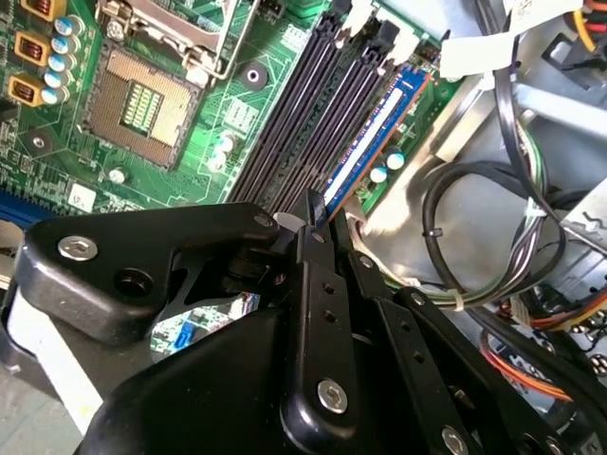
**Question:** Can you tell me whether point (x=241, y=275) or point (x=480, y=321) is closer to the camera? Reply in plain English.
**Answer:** It's point (x=241, y=275).

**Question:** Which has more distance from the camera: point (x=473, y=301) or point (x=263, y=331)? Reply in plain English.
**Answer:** point (x=473, y=301)

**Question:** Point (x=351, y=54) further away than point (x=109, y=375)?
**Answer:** yes

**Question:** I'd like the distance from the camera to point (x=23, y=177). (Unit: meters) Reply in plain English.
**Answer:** Point (x=23, y=177) sits about 0.183m away.

